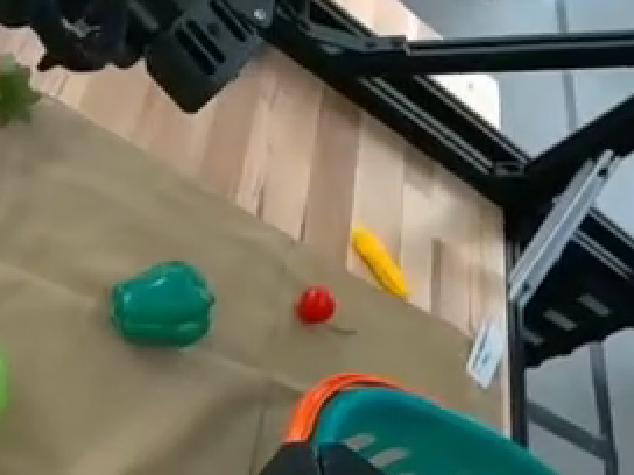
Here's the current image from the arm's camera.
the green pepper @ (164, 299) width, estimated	0.054 m
